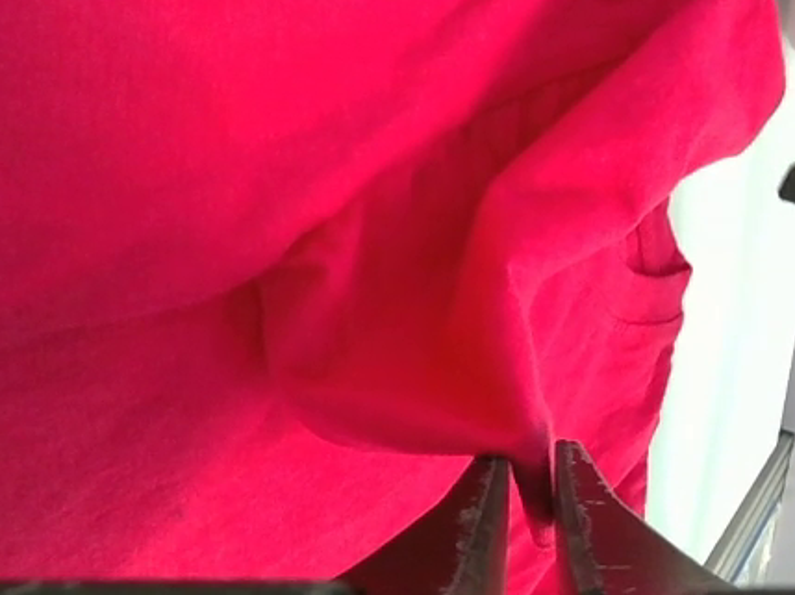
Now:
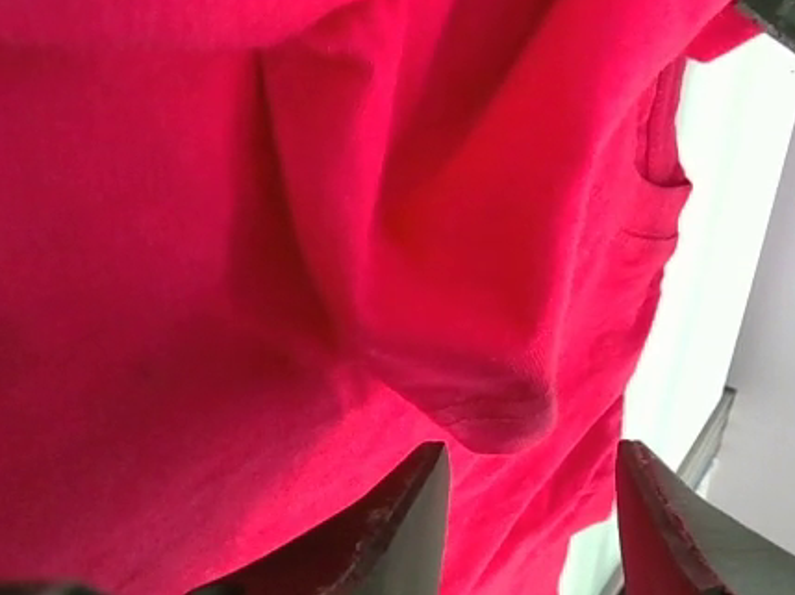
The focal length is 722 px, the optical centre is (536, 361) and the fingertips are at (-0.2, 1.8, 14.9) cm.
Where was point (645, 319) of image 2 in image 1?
[656, 394]
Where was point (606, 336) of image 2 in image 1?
[615, 415]
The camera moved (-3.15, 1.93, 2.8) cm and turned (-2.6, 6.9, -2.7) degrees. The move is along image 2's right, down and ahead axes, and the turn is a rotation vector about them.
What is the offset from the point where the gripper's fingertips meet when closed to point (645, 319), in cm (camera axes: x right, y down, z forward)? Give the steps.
Match in image 1: (656, 394)
Lens distortion: small
Corrected for the turn = (656, 394) rotated by (2.6, -6.9, 2.7) degrees = (567, 364)
Shift in x = 567 - 645 = -78 px
Pixels from centre = 567 - 536 = 31 px
Depth = (focal length * move right - pixels from centre * move ahead) / shift = (722 * (-3.15) - 31 * 2.8) / (-78) = (-2274.3 - 86.8) / (-78) = -2361.1 / (-78) = 30.3 cm
Right of the camera = (x - centre x) * depth / focal length = (645 - 536) * 30.3 / 722 = 4.6 cm
Down from the camera = (y - centre y) * depth / focal length = (319 - 361) * 30.3 / 722 = -1.8 cm
From the fingertips = (right, down, depth) - fingertips = (4.6, -1.8, 30.3) - (-0.2, 1.8, 14.9) = (4.8, -3.6, 15.4) cm
Between the fingers? no
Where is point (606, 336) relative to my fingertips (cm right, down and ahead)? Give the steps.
Match in image 1: (615, 415)
Lens distortion: small
Corrected for the turn = (615, 415) rotated by (2.6, -6.9, 2.7) degrees = (526, 383)
Shift in x = 526 - 606 = -80 px
Pixels from centre = 526 - 536 = -10 px
Depth = (focal length * move right - pixels from centre * move ahead) / shift = (722 * (-3.15) - (-10) * 2.8) / (-80) = (-2274.3 - (-28)) / (-80) = -2246.3 / (-80) = 28.1 cm
Right of the camera = (x - centre x) * depth / focal length = (606 - 536) * 28.1 / 722 = 2.7 cm
Down from the camera = (y - centre y) * depth / focal length = (336 - 361) * 28.1 / 722 = -1.0 cm
From the fingertips = (right, down, depth) - fingertips = (2.7, -1.0, 28.1) - (-0.2, 1.8, 14.9) = (2.9, -2.8, 13.2) cm
Between the fingers? no
